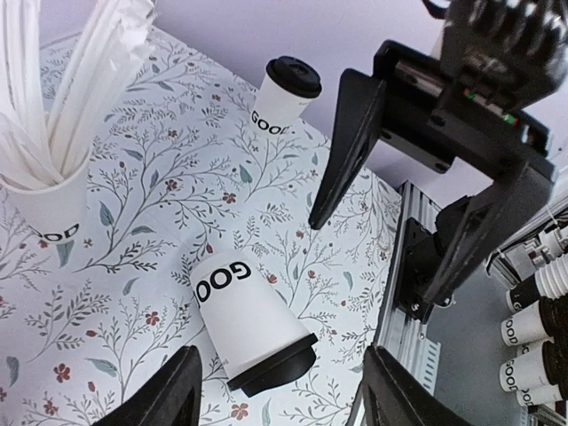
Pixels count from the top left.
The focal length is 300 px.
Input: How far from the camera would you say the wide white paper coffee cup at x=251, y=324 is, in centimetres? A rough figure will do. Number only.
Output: 23
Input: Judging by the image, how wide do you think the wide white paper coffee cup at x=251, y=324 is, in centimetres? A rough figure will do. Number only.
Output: 7
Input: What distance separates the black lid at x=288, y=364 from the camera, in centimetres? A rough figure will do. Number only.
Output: 21
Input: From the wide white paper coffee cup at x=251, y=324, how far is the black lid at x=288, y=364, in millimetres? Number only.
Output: 43
